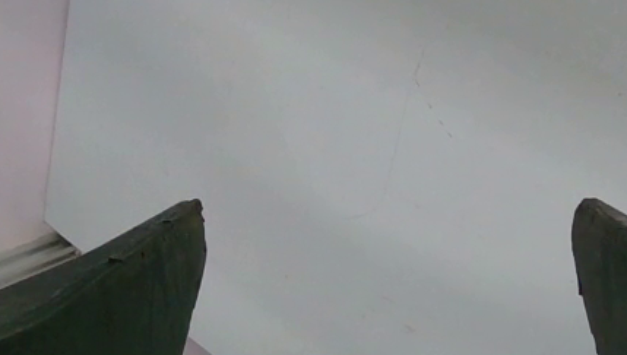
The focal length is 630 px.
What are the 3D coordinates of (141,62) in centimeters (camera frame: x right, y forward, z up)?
(-16.5, 63.1, 11.3)

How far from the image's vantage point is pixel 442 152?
0.467 m

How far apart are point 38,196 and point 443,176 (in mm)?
512

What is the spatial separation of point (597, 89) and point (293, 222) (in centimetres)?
28.9

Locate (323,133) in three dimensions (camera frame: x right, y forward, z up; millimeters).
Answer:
(10, 526, 37)

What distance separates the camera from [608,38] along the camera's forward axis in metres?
0.375

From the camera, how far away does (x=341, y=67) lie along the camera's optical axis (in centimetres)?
50.0

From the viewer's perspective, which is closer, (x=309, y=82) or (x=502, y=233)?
(x=502, y=233)

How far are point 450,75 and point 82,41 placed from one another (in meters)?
0.411

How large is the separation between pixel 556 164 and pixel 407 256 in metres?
0.149

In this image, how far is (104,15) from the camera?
0.645m

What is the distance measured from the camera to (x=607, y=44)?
376 mm

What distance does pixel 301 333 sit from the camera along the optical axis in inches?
23.65

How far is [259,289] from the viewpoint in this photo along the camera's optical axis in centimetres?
61.8

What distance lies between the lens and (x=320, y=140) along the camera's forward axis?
53.0 cm

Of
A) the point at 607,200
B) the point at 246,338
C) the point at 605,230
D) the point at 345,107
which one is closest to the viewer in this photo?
the point at 605,230

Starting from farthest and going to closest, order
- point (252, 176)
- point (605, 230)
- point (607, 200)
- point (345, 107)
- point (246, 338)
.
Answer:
point (246, 338), point (252, 176), point (345, 107), point (607, 200), point (605, 230)

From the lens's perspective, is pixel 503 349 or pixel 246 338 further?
pixel 246 338

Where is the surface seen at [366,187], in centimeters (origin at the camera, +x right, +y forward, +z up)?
(4.4, 51.7, -0.8)

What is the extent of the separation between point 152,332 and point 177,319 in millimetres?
14

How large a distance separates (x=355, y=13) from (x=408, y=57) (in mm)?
55

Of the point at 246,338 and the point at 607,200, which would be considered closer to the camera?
the point at 607,200

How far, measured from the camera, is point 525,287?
456 mm
